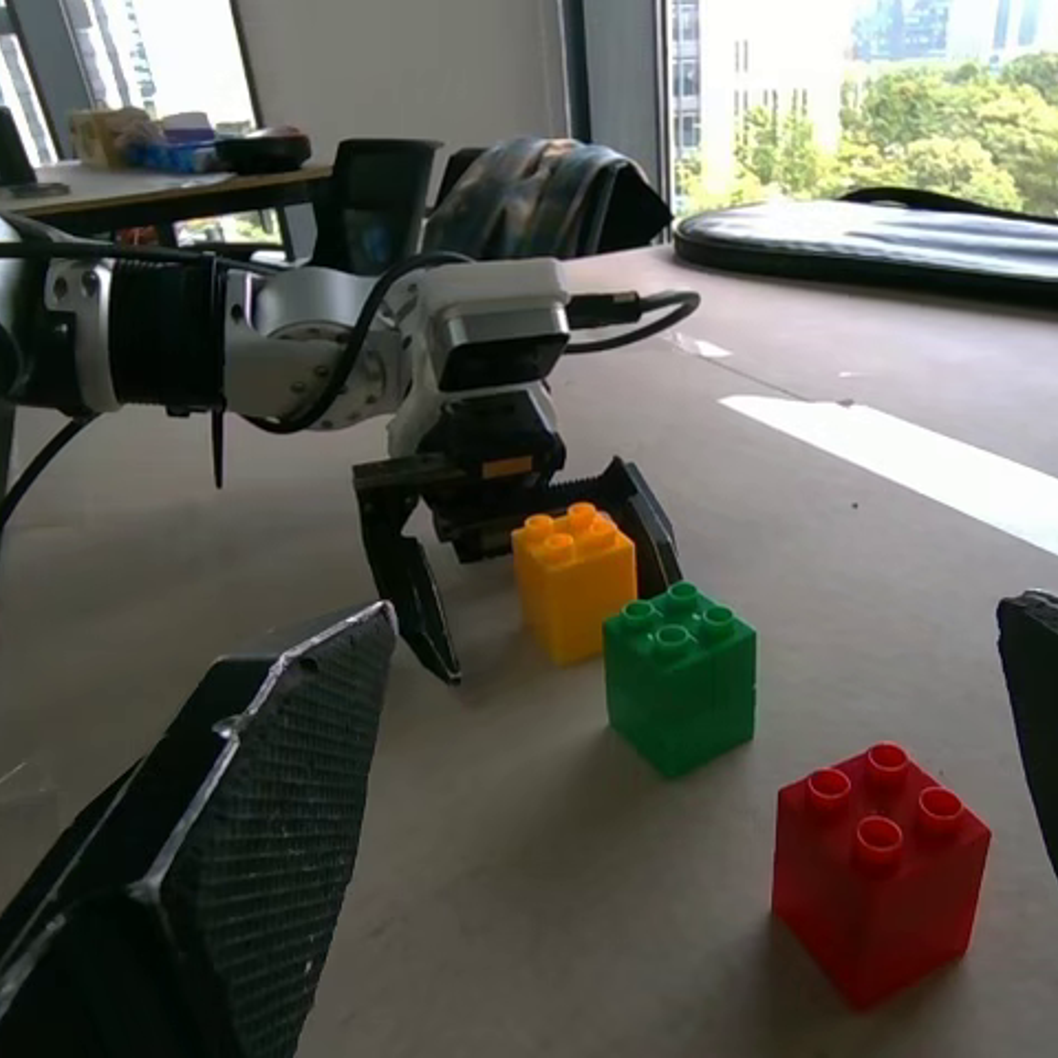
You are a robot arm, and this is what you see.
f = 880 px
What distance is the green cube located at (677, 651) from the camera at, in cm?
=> 22.6
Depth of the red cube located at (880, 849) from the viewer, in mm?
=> 163
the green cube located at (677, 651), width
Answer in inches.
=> 1.6
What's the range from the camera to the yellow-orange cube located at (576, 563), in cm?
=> 27.3
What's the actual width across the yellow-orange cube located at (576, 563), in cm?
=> 3.9
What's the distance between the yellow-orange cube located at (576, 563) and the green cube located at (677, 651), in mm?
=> 59
